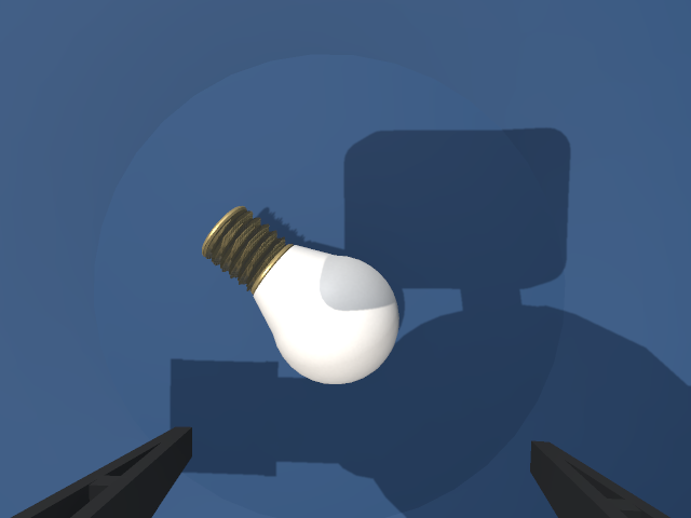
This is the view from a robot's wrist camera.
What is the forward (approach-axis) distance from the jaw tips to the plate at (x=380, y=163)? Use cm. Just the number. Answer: 1.8
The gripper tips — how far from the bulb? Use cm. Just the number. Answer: 4.4
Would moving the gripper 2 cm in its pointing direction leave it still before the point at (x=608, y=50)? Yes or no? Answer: no
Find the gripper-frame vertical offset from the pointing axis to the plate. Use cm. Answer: up by 7.6
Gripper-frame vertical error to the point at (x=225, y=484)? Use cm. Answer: down by 2.0
